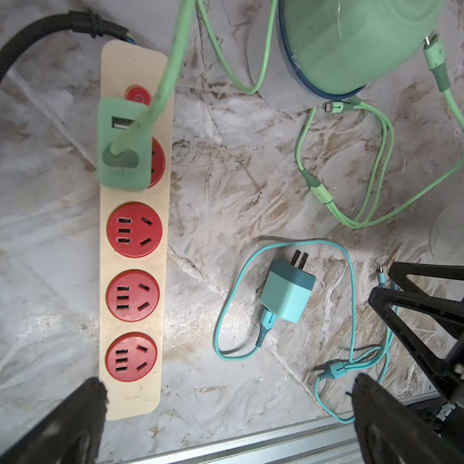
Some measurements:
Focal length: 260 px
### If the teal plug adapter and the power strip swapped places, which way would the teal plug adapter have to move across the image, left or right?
left

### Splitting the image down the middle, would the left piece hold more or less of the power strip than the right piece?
more

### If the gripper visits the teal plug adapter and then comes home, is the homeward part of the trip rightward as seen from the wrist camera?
no

